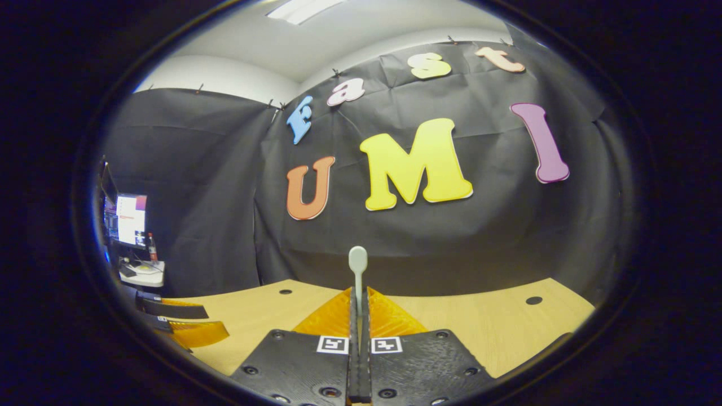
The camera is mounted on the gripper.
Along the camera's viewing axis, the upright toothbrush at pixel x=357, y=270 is 13.3 cm out.
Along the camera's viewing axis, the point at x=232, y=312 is 36.4 cm out.
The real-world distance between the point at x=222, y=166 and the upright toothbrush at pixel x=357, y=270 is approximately 126.9 cm.
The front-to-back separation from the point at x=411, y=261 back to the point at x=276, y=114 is 73.3 cm.
